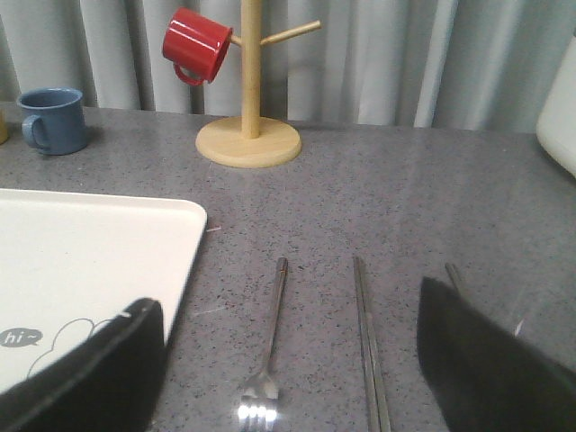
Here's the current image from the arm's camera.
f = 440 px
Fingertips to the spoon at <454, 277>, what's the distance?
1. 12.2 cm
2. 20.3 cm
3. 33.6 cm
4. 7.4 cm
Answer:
3.
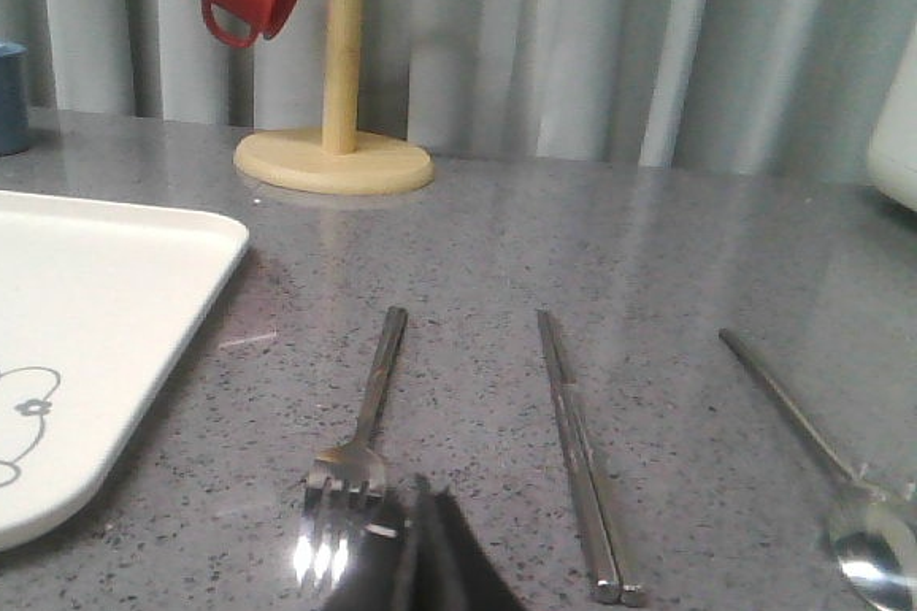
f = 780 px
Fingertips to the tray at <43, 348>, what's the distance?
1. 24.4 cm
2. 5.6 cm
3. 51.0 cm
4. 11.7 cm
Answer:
1.
